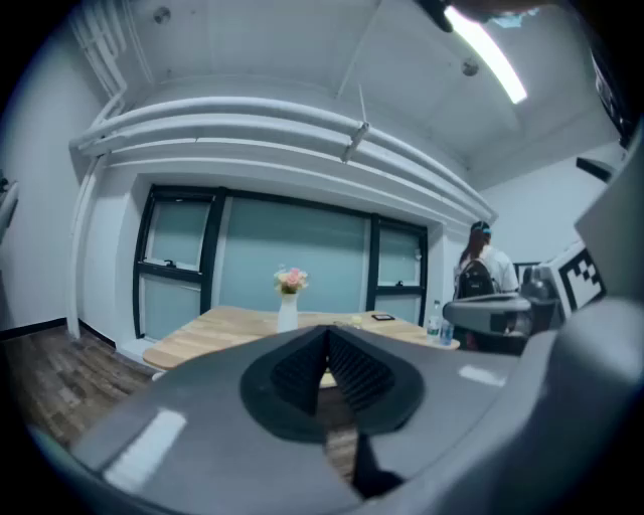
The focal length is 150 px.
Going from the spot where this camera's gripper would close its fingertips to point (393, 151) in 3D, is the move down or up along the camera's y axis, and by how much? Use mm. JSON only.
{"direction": "up", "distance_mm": 838}

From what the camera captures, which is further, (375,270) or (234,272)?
(375,270)

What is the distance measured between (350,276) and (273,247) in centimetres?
88.8

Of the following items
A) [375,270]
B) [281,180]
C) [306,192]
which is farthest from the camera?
[375,270]

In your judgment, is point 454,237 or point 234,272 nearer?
point 234,272

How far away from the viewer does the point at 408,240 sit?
1.964 metres

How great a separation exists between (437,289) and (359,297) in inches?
42.17

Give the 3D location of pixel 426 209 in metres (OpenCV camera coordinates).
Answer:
(1.283, -0.552, 1.657)

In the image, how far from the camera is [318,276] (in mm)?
1580

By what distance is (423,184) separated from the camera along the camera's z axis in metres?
1.316

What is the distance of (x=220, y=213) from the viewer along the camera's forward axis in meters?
1.312

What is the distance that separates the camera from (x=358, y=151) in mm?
1055

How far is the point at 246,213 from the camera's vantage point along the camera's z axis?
4.738 feet

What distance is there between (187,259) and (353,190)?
1.788m

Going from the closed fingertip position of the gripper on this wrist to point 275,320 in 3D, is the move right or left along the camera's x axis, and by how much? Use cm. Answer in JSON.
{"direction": "left", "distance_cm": 32.2}

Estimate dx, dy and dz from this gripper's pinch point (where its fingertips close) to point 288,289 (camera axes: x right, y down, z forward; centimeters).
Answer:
(-16.3, 10.2, 53.7)

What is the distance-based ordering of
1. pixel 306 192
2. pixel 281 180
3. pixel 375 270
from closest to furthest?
pixel 281 180 < pixel 306 192 < pixel 375 270

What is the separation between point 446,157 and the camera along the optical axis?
6.285 feet

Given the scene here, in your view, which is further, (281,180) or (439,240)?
(439,240)

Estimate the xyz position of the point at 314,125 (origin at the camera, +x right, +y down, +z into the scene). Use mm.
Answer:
(-60, -850, 827)

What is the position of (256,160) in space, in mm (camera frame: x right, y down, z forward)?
(-607, -841, 1178)

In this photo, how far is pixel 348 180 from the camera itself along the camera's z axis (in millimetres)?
1421

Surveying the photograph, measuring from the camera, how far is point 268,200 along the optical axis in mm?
1471

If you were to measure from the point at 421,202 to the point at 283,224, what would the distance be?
5.430 feet

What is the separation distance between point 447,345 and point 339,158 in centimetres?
149.6

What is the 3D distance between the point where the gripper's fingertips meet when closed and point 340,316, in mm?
1142

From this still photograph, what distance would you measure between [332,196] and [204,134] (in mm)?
1233
